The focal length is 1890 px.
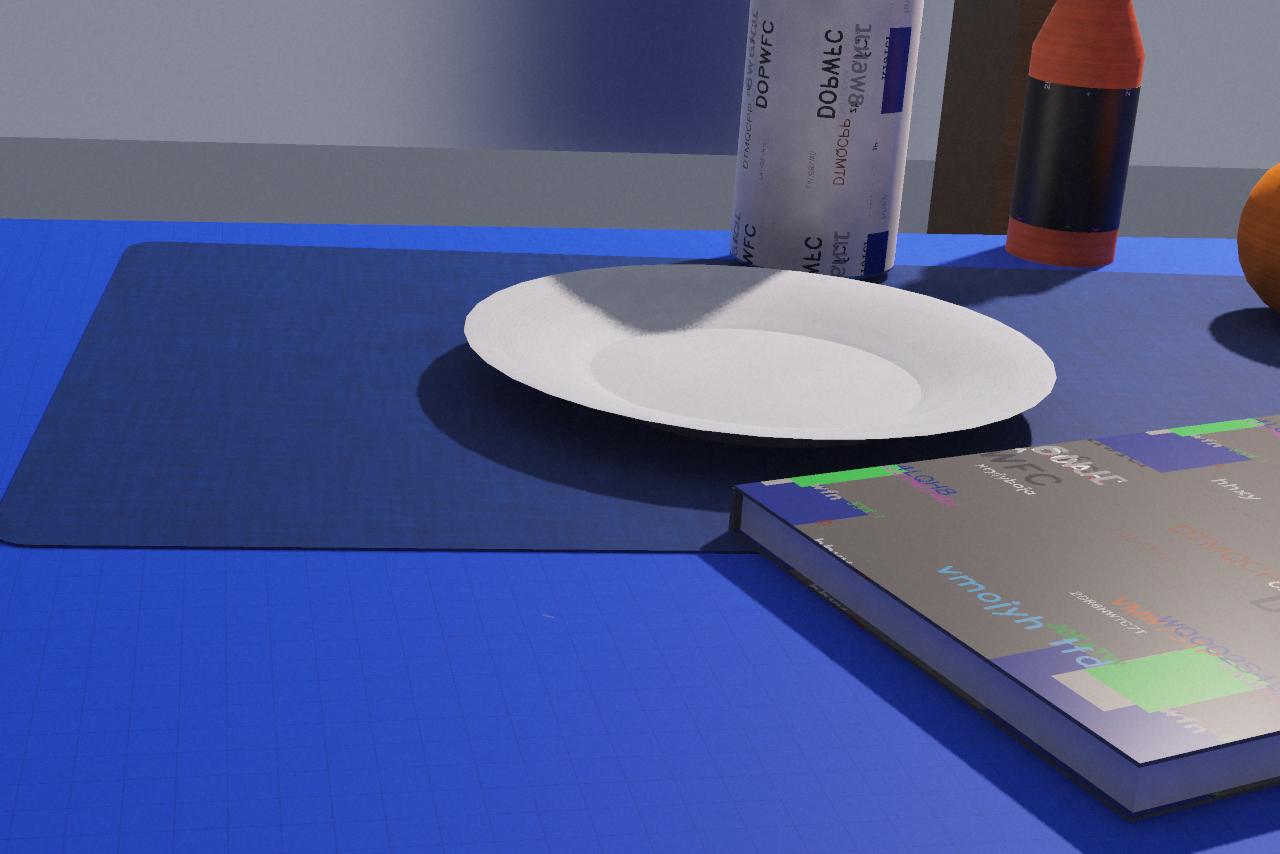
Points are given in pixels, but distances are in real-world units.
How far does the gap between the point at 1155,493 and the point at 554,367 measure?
183mm

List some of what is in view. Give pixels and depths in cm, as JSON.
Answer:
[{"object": "plate", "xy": [759, 354], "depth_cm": 62.6}]

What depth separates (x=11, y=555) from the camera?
1.464 ft

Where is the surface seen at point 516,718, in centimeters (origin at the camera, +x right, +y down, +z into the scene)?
(-2.5, 6.0, 38.7)

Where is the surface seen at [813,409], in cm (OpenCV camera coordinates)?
(5.3, -0.5, 57.5)

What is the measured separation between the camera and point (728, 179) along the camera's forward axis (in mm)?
4988

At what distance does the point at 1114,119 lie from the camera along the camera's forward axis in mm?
774

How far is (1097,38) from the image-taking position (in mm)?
764

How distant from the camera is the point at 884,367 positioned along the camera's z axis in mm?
621

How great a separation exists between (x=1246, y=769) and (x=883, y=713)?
7.4 cm

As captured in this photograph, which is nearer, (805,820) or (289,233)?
(805,820)

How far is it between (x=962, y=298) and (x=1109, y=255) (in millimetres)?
105

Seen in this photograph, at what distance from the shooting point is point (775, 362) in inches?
24.34

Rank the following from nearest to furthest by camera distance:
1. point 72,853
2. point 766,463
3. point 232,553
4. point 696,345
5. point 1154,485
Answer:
point 72,853
point 232,553
point 1154,485
point 766,463
point 696,345

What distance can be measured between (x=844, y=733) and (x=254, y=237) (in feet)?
1.412

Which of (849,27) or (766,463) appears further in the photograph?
(849,27)

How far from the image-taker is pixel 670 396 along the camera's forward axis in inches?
22.73

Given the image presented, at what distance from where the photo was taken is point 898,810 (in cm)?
36.2
